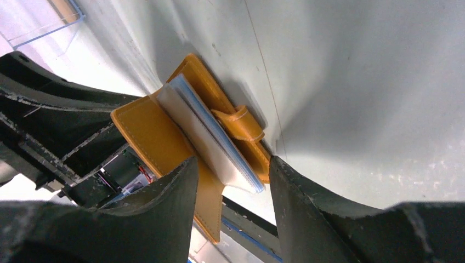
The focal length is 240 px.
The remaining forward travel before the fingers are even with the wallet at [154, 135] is 0.6 inches.
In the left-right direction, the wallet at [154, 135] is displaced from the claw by 2.1 inches to the left.
